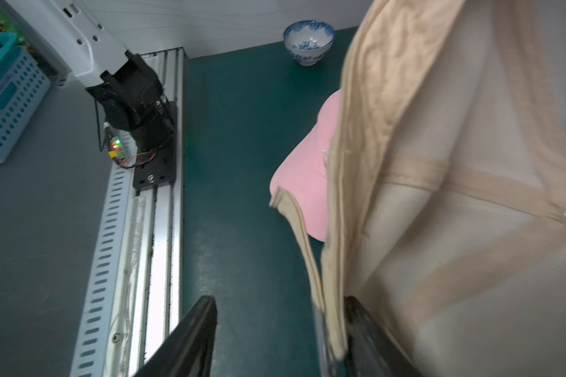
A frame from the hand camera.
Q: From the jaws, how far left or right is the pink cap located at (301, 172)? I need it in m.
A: 0.048 m to the right
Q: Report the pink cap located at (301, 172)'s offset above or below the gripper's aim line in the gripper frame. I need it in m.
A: 0.067 m down
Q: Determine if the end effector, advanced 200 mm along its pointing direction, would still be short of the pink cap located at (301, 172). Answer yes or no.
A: yes
